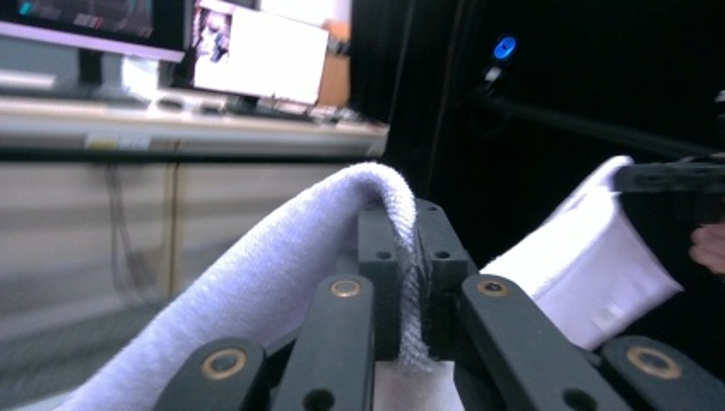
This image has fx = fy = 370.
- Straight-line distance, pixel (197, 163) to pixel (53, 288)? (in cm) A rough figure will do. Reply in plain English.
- 76cm
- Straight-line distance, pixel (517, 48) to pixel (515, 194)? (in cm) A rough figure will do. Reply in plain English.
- 51cm
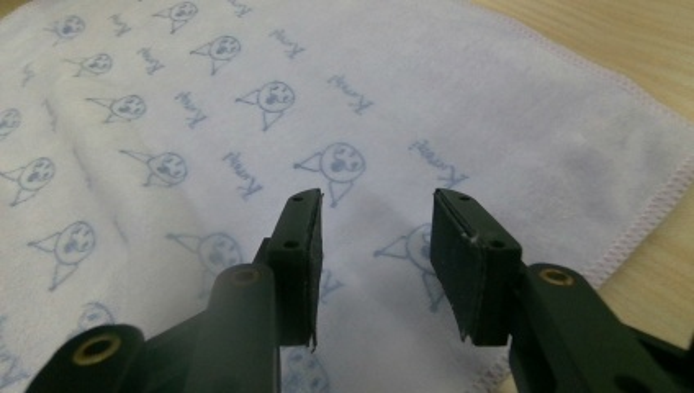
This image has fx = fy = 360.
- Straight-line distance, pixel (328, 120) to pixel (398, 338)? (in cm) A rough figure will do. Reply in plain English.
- 10cm
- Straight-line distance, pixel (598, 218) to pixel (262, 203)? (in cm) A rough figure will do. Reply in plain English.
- 12cm
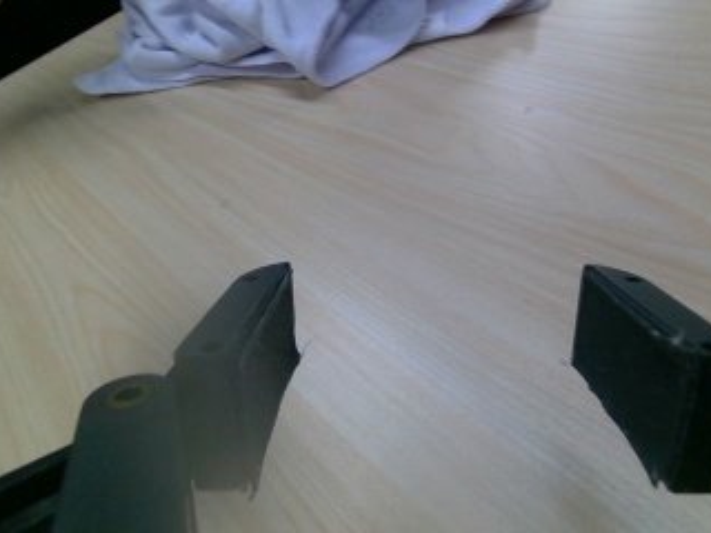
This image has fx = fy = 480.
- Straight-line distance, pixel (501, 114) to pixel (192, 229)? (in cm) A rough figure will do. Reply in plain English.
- 17cm
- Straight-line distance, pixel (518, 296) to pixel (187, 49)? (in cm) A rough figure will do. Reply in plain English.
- 30cm
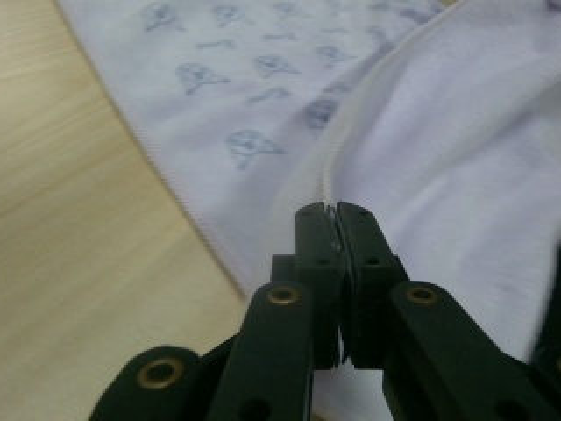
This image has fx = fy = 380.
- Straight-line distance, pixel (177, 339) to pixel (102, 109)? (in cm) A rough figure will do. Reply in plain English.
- 13cm
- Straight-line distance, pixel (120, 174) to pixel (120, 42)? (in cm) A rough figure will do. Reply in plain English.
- 10cm
